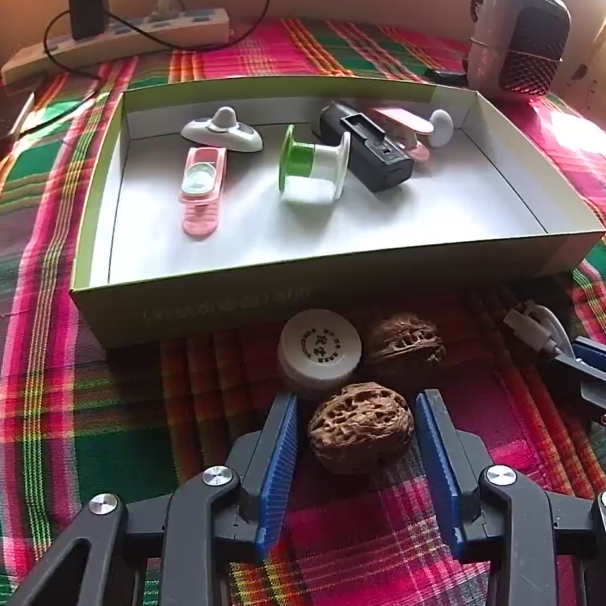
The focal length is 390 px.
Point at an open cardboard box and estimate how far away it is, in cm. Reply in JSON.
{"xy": [337, 277], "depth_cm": 13.2}
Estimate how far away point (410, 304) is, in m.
0.163
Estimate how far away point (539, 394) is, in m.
0.151
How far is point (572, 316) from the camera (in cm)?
18.2
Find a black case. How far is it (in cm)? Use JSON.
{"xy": [370, 148], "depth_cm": 19.4}
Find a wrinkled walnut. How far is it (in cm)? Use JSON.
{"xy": [361, 427], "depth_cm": 10.4}
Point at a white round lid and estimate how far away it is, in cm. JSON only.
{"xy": [318, 349], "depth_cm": 12.2}
